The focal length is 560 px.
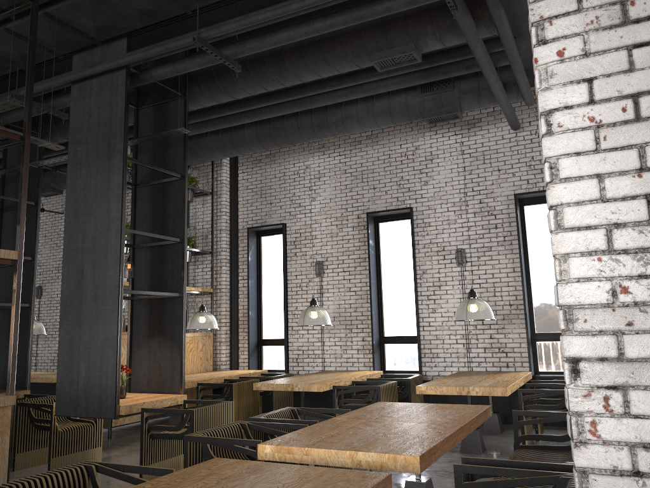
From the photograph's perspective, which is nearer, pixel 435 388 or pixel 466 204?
pixel 435 388

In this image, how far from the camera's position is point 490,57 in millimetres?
6250

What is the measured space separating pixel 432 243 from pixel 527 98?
107 inches

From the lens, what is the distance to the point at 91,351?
18.5ft

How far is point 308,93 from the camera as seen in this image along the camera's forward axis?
752 cm

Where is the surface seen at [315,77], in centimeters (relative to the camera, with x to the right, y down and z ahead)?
(-11, -179, 653)

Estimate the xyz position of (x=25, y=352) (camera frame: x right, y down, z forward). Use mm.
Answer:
(-4005, 1611, 7531)

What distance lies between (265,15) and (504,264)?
5.29 m

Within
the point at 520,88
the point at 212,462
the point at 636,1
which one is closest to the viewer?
the point at 636,1

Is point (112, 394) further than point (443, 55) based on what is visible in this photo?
No

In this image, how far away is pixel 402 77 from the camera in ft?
23.6

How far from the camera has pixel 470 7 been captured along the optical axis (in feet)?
17.9

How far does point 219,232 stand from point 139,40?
4.35m

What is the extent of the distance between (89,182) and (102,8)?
1.76 m

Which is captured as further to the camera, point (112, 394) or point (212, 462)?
point (112, 394)

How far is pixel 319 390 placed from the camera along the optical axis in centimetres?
691

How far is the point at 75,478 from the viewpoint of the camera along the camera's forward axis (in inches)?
119

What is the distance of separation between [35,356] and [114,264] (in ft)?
28.8

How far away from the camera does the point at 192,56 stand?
19.5 feet

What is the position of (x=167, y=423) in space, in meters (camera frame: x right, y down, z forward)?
(-2.54, 3.08, 9.08)

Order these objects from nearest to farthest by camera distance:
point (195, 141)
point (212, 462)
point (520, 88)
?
point (212, 462), point (520, 88), point (195, 141)

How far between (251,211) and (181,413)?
580 centimetres

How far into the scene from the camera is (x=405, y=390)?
7.82 metres
